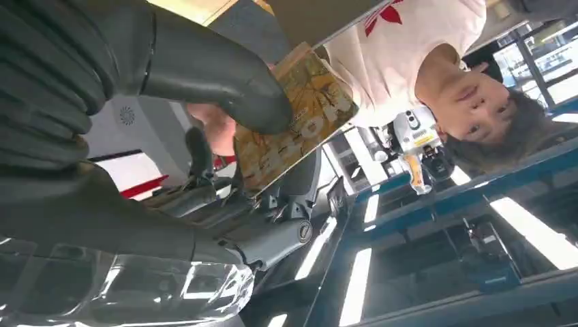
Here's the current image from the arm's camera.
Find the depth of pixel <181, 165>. 138 cm
